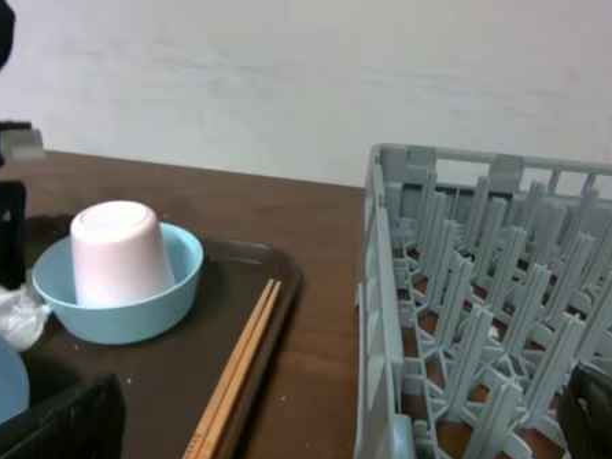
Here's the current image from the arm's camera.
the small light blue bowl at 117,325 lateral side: left
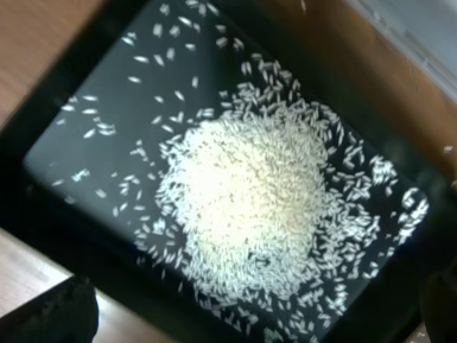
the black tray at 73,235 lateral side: left
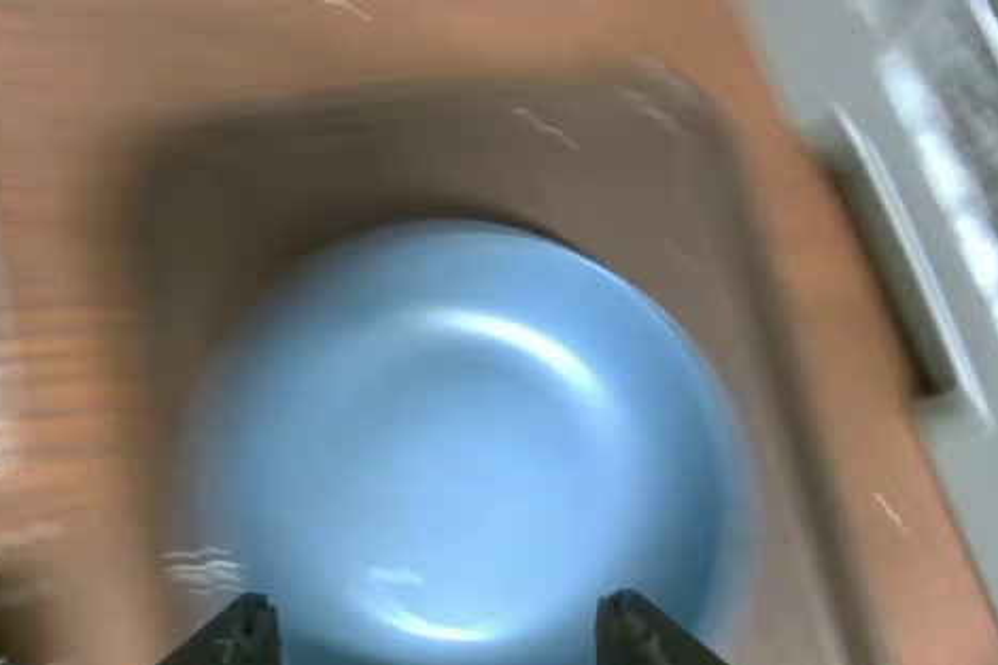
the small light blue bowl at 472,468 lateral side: right
